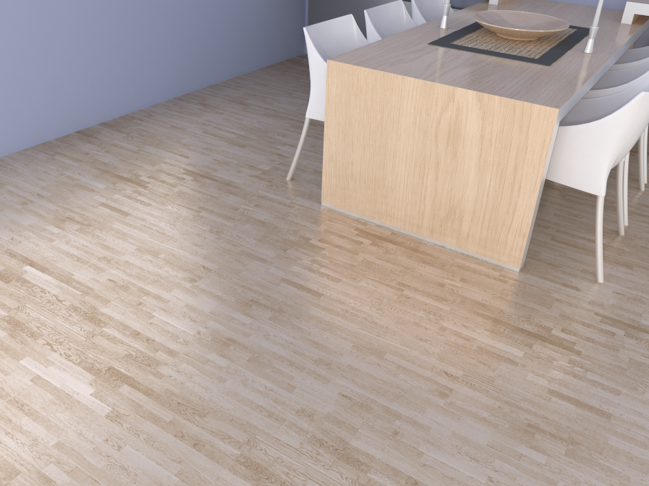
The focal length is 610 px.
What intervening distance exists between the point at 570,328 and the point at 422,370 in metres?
0.64

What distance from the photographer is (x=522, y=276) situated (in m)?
2.55

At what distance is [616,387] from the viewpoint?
2015 millimetres

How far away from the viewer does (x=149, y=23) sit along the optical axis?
391 cm

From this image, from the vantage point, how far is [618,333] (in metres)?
2.26

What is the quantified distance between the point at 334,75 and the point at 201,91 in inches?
80.9

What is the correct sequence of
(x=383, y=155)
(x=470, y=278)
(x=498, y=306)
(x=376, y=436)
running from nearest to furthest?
(x=376, y=436) < (x=498, y=306) < (x=470, y=278) < (x=383, y=155)

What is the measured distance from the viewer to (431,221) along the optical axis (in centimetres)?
271

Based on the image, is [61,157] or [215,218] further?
[61,157]

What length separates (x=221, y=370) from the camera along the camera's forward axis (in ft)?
6.60

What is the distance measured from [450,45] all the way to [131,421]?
222cm

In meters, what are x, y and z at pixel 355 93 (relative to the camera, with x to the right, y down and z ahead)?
(0.13, -0.65, 2.64)

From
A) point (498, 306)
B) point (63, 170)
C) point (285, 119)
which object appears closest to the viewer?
point (498, 306)

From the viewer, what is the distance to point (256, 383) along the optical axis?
1970 mm

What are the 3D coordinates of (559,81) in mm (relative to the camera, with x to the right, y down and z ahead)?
(970, -668, 2508)

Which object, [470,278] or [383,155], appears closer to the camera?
[470,278]

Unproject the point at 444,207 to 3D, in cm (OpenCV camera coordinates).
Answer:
(52, -15, 264)

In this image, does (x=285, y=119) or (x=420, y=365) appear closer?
(x=420, y=365)

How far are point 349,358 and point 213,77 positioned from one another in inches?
123

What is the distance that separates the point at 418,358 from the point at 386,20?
2229mm

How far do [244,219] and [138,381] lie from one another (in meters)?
1.09

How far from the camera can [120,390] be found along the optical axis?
1920 mm

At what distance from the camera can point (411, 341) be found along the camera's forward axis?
217 centimetres
